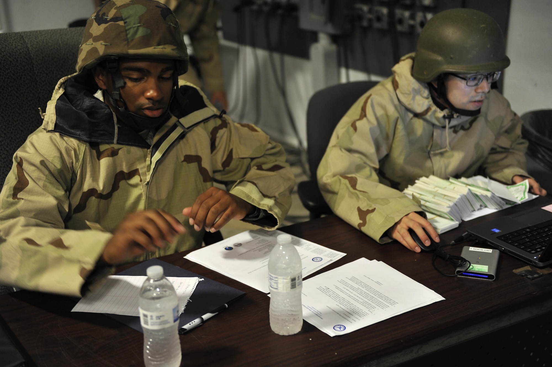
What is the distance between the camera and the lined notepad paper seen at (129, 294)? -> Roughly 1.60 m.
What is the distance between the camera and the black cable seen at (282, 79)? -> Roughly 4.08 m.
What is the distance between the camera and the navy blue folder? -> Roughly 1.57 m.
